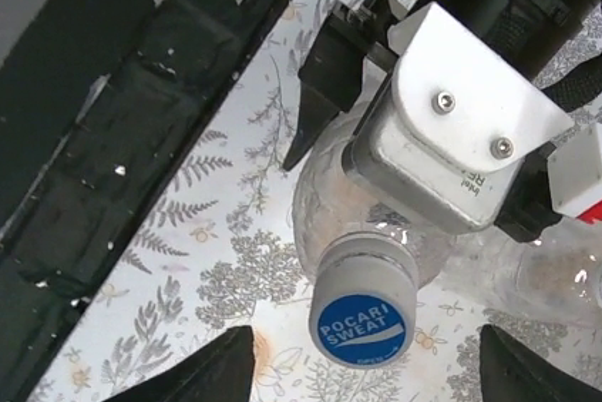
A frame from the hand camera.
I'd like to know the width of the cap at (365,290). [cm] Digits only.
2.9
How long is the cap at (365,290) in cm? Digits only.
4.1
